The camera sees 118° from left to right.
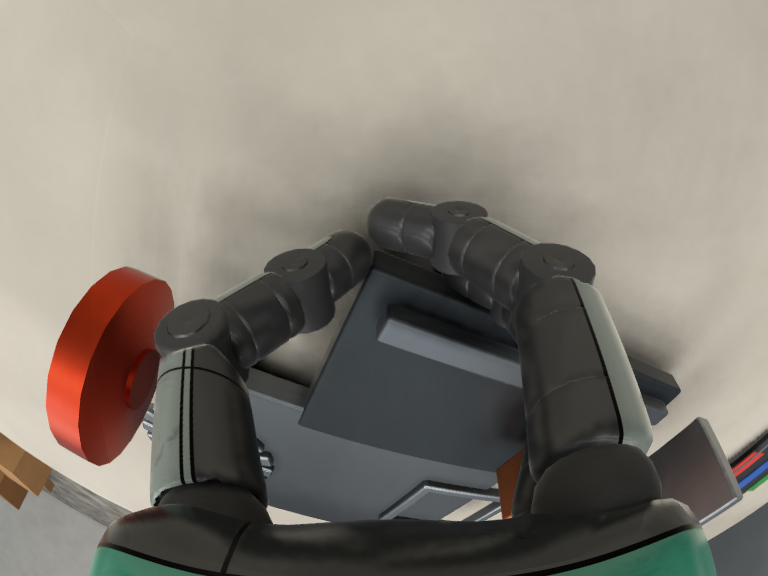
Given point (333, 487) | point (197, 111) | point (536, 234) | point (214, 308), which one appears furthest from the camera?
point (333, 487)

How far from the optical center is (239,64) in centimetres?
10.1

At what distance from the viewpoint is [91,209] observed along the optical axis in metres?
0.132

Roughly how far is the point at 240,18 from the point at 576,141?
0.119 metres

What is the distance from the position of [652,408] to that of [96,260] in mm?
284

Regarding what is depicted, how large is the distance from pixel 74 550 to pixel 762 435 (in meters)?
8.023

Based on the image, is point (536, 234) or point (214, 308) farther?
point (536, 234)

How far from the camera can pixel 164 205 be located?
0.131 meters

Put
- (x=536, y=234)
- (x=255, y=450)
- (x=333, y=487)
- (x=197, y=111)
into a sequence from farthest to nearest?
(x=333, y=487) → (x=536, y=234) → (x=197, y=111) → (x=255, y=450)

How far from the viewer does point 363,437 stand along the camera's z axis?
6.84 inches

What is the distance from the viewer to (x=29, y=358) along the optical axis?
0.208 meters

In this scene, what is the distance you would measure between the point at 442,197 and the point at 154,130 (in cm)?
11.0

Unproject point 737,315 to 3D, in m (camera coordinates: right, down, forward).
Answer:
(0.204, 0.016, 0.147)

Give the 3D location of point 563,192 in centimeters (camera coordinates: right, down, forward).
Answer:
(6.4, -3.4, 12.1)

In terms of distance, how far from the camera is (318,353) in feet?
0.564

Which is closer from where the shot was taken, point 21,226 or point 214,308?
point 214,308

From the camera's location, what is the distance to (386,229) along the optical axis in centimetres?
10.7

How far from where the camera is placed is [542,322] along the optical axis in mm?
63

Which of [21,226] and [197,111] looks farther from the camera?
[21,226]

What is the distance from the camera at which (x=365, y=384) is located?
15.0 cm

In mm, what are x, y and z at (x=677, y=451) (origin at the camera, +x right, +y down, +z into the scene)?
(163, 91, 148)

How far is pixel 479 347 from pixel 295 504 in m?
0.205

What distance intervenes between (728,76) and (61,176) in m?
0.286
